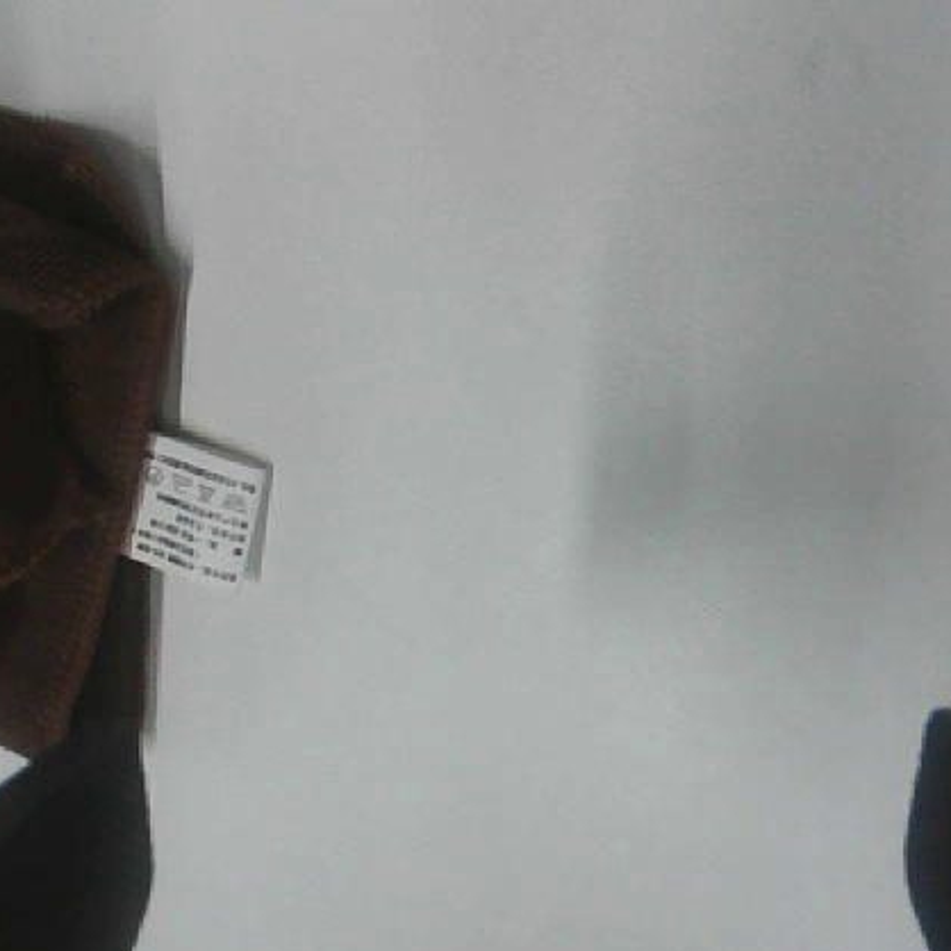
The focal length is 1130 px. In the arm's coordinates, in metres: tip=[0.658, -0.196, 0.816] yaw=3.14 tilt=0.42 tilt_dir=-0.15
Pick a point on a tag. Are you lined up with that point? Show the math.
Tag: pixel (199, 513)
Going straight down, the gripper lands at: (692, 582)
Error right in the picture ≈ -0.100 m
Error up in the picture ≈ -0.003 m
Picture right, in the arm's axes = (cos(yaw), sin(yaw)) = (cos(3.14), sin(3.14)) = (-1.000, 0.002)
Picture up, in the arm's axes = (-sin(yaw), cos(yaw)) = (-0.002, -1.000)
Move = error right × picture right + error up × picture up = -0.100 × (-1.000, 0.002) + (-0.003) × (-0.002, -1.000) = (0.100, 0.003) m
Target = tip + move = (0.658, -0.196) + (0.100, 0.003) = (0.758, -0.193) m
Distance to move = √(0.100² + 0.003²) = 0.100 m
Lined up (within 0.02 m)? 0.100 ≥ 0.02, so no
